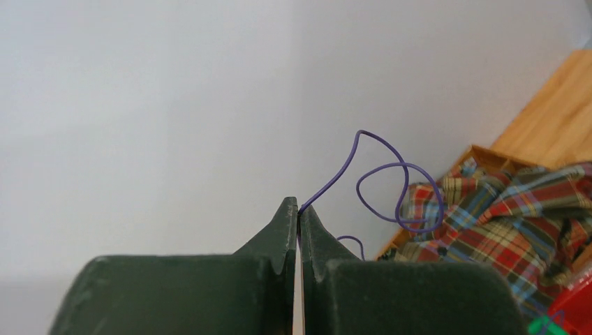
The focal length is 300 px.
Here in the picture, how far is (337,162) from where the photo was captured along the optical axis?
0.53m

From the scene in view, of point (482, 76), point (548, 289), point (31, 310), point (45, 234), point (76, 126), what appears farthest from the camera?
point (482, 76)

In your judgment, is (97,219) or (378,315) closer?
(378,315)

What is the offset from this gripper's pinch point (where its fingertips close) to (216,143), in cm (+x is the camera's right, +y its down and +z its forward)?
(-12.5, -5.9, 30.0)

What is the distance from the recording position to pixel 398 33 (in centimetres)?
47.8

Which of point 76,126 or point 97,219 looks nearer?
point 76,126

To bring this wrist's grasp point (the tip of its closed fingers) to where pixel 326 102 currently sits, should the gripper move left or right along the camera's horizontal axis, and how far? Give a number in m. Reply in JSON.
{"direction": "right", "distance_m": 0.041}

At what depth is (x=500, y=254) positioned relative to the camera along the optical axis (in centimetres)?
35.8

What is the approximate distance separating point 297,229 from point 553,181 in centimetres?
40.8

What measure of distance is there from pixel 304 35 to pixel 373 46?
115 mm

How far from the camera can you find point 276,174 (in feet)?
1.62

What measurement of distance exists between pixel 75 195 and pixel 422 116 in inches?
22.18

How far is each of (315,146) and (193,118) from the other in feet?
0.64

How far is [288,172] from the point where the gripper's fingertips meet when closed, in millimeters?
353

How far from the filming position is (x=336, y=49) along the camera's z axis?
0.46m

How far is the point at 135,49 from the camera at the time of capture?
37.7 cm

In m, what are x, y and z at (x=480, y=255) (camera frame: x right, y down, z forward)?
(0.221, 0.105, 0.368)

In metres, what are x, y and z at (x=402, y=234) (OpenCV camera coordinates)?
(0.201, 0.128, 0.599)

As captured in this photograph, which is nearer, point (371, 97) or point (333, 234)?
point (371, 97)

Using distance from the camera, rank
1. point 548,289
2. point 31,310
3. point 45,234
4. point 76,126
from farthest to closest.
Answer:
point 31,310
point 45,234
point 76,126
point 548,289

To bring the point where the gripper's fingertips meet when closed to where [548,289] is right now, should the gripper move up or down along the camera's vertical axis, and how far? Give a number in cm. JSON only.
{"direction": "down", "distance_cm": 12.2}

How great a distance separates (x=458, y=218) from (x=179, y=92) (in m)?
0.42

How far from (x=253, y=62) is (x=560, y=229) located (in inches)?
18.14

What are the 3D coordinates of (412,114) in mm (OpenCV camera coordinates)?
(200, -100, 538)

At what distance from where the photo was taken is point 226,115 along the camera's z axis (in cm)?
44.0

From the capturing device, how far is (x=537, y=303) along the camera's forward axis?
1.121ft

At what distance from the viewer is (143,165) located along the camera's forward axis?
16.79 inches
